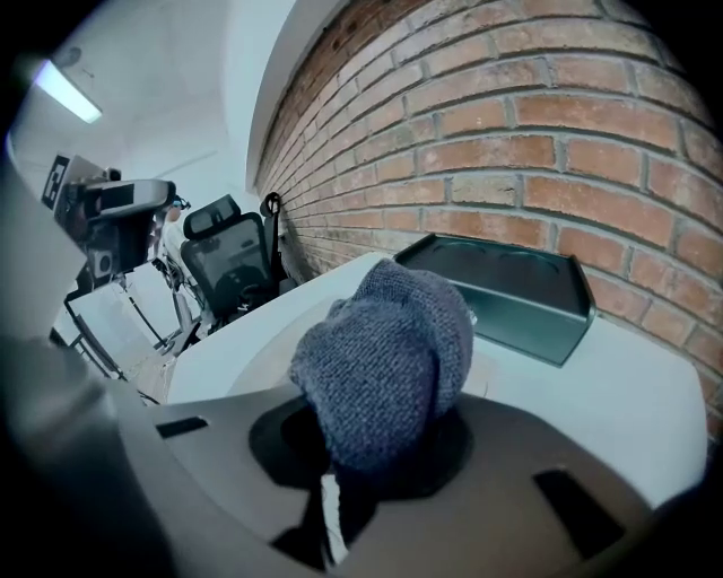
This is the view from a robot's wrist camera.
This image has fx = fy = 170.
[request] From the camera, how far is point (x=394, y=150)? Give it in centimetres.
[reply] 30
[request] Less than 10 cm from the camera: is that where point (x=441, y=397) is?
[reply] Yes
[request] What's the straight distance from point (x=366, y=140) over to point (x=212, y=222)? Give it in centimetres.
[reply] 98
